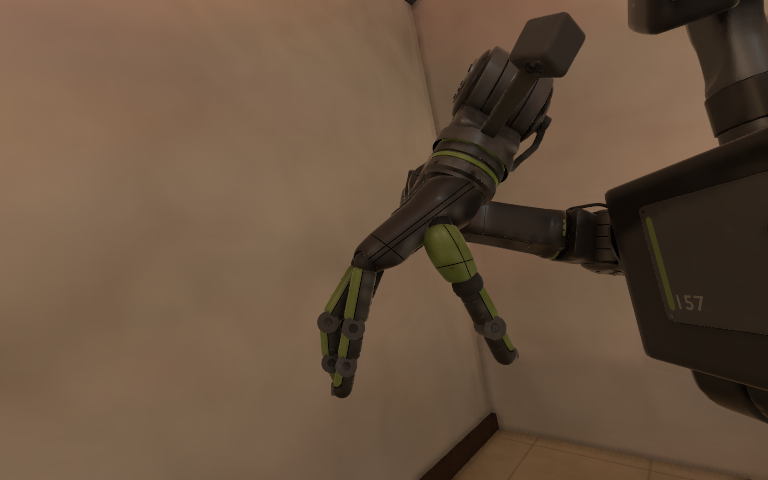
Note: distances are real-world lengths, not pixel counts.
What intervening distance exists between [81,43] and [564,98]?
7.122ft

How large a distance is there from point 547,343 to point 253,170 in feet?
6.195

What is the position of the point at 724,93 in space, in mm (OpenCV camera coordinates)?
(355, -153, 335)

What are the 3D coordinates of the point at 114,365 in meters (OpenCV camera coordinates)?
(-0.752, 0.350, 0.897)

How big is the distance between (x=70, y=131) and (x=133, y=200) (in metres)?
0.240

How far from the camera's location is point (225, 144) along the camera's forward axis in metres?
1.256

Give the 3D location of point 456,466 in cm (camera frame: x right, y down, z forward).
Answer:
(40.2, 125.5, 178.0)

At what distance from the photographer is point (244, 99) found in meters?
1.356

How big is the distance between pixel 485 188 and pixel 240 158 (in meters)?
1.267

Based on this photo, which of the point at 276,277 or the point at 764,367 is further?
the point at 276,277

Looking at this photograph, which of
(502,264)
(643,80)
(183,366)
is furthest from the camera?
(502,264)

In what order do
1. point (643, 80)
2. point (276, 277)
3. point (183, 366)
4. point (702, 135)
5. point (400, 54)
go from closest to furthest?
point (183, 366) < point (276, 277) < point (702, 135) < point (643, 80) < point (400, 54)

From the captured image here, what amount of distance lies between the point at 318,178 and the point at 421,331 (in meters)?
1.034

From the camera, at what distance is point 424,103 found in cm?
243.2

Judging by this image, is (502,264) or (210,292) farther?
(502,264)

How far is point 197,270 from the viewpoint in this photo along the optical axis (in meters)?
1.095

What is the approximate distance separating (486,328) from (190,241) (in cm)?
114.2

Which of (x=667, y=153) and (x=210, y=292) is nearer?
(x=210, y=292)

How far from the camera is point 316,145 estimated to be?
1.586 meters

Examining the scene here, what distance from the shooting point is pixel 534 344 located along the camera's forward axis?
200.2 centimetres

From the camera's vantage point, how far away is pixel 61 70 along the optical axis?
0.946m

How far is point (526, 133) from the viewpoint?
25.6 cm

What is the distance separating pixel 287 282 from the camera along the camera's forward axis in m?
1.324
